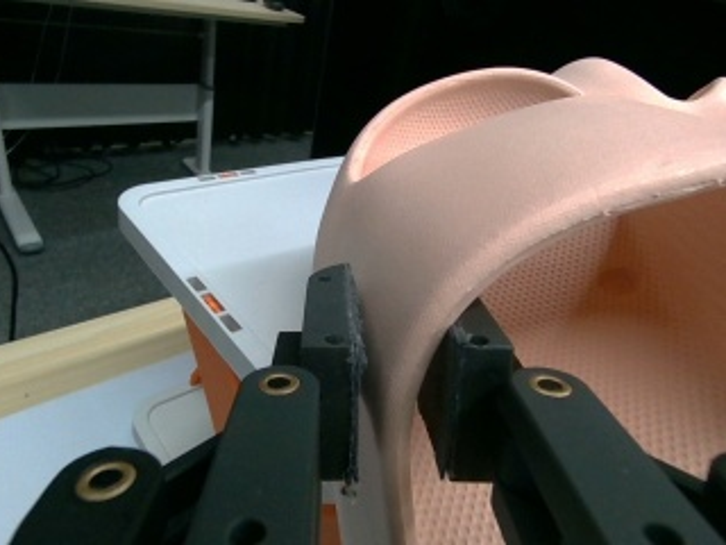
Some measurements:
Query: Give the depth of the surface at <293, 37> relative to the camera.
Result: 233.8 cm.
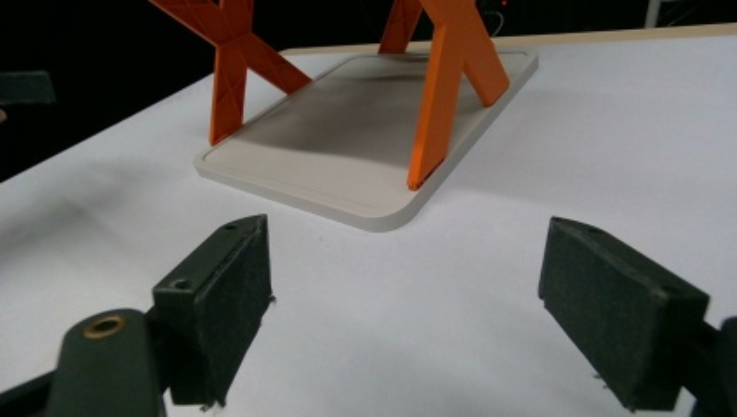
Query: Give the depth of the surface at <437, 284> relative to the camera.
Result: 18.6 cm.
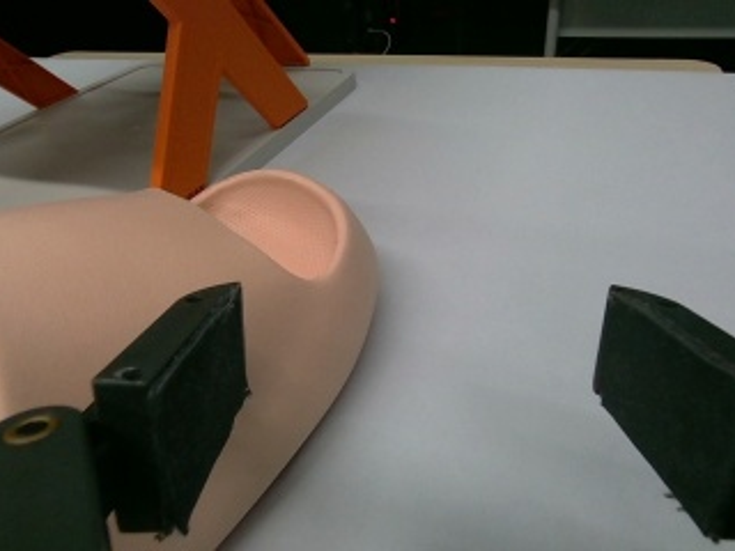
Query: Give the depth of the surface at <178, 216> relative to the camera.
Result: 14.7 cm.
